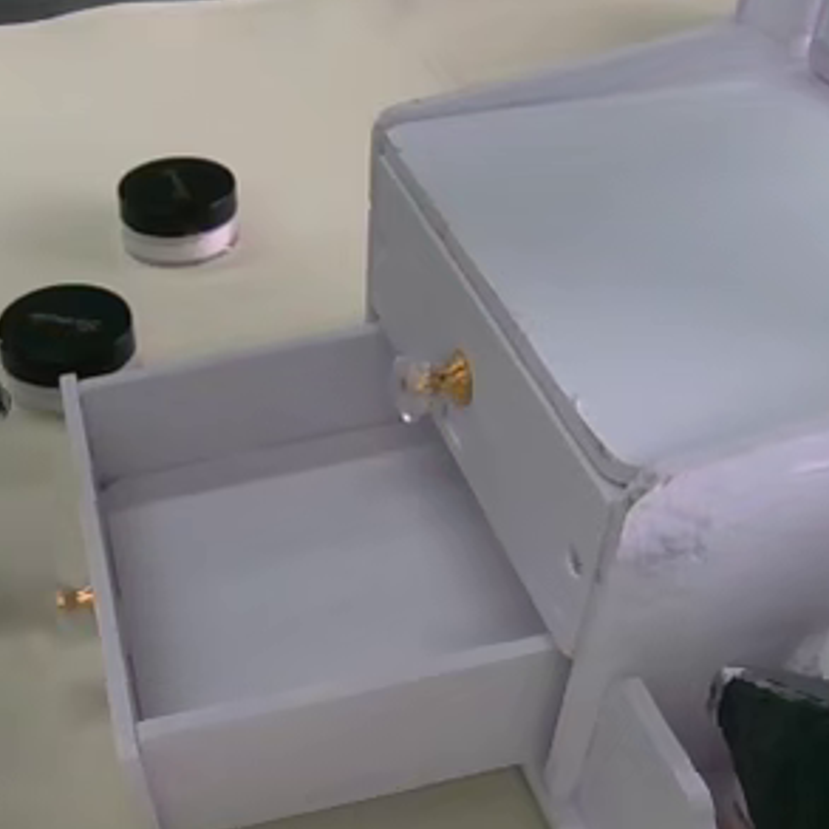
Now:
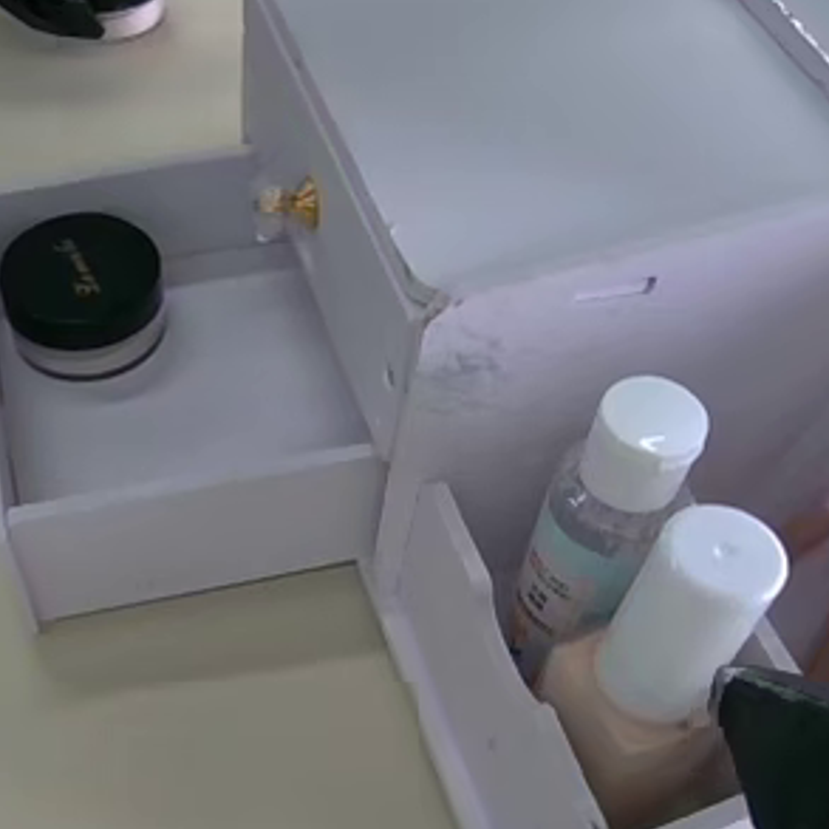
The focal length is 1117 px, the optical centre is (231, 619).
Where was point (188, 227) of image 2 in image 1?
[311, 410]
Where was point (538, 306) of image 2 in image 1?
[757, 480]
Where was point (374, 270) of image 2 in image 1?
[553, 446]
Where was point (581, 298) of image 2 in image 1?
[806, 469]
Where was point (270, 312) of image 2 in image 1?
[402, 494]
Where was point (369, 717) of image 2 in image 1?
out of view
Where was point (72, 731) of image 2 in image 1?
out of view
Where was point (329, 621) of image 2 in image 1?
out of view
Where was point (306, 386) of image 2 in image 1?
[450, 572]
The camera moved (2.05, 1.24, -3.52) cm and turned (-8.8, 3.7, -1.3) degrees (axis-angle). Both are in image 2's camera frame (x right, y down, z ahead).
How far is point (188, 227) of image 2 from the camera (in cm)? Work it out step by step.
Same point in image 1: (311, 410)
Lens distortion: small
Corrected for the turn = (311, 410) rotated by (8.8, -3.7, 1.3) degrees = (247, 228)
Shift in x = 247 − 188 = 59 px
Pixels from centre = 247 − 231 = 16 px
Depth = (focal length × move right − pixels from centre × move ahead) / shift = (1117 × 2.05 − 16 × (-3.52)) / 59 = (2289.85 − (-56.32)) / 59 = 2346.17 / 59 = 39.8 cm
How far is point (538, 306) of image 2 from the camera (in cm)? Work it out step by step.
Same point in image 1: (757, 480)
Lens distortion: small
Corrected for the turn = (757, 480) rotated by (8.8, -3.7, 1.3) degrees = (691, 319)
Shift in x = 691 − 538 = 153 px
Pixels from centre = 691 − 231 = 460 px
Depth = (focal length × move right − pixels from centre × move ahead) / shift = (1117 × 2.05 − 460 × (-3.52)) / 153 = (2289.85 − (-1619.2)) / 153 = 3909.05 / 153 = 25.5 cm
